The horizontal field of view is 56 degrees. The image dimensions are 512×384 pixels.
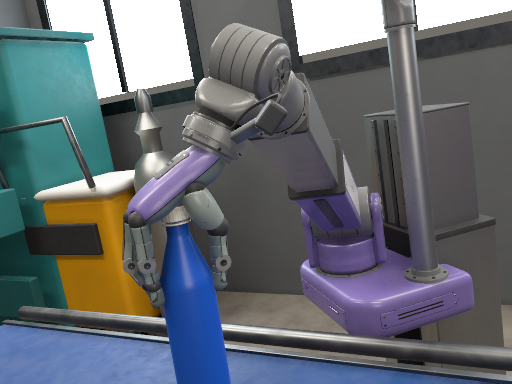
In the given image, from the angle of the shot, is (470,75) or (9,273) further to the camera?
(9,273)

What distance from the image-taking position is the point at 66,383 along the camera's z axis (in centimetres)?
93.2

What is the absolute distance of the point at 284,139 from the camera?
581mm

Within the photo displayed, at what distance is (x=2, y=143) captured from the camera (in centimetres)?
282.2

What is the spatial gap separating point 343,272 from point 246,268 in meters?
2.27

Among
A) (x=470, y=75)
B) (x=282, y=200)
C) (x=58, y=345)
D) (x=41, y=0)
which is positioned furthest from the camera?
(x=41, y=0)

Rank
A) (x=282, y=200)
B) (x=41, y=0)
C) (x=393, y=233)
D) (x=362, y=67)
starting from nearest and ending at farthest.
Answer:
(x=393, y=233) < (x=362, y=67) < (x=282, y=200) < (x=41, y=0)

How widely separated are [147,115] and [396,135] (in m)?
1.80

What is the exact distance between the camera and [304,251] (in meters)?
3.09

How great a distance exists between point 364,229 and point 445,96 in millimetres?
1681

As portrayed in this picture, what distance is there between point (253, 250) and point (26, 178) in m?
1.47

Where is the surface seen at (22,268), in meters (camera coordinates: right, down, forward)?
(-1.456, 0.477, 3.015)

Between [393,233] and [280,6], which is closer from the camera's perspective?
[393,233]

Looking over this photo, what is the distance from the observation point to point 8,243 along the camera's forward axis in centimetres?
302.2

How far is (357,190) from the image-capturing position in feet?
3.50

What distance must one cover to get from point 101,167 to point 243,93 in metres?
2.94

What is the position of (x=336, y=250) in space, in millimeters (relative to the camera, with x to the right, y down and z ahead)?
(183, 133, 1098)

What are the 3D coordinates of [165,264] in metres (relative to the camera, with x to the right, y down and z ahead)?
(-0.087, 0.070, 0.465)

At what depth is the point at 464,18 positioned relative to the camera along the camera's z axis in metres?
2.38

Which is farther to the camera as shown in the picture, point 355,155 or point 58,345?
point 355,155

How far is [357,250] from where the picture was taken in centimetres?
109.1

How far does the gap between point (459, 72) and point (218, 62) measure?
7.522 feet

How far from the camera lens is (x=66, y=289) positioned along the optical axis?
113.93 inches
